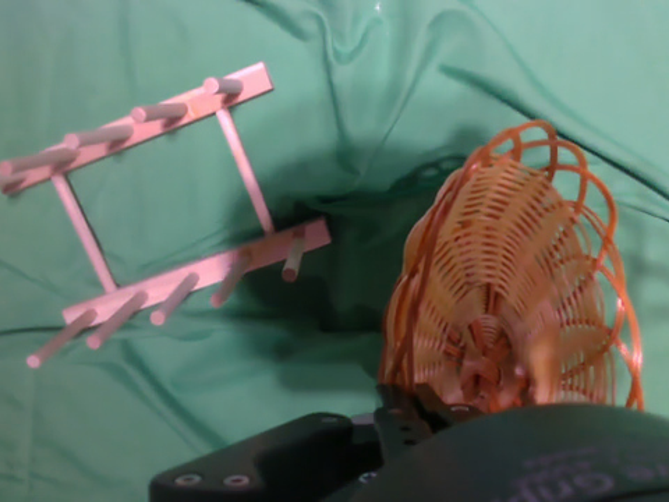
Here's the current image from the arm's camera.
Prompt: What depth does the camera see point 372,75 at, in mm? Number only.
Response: 433

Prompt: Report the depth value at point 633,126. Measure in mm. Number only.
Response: 444

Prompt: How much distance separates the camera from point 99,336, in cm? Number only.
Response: 37.7

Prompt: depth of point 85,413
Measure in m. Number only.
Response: 0.505

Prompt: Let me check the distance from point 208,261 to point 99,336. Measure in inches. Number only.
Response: 4.2

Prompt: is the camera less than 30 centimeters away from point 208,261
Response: nope

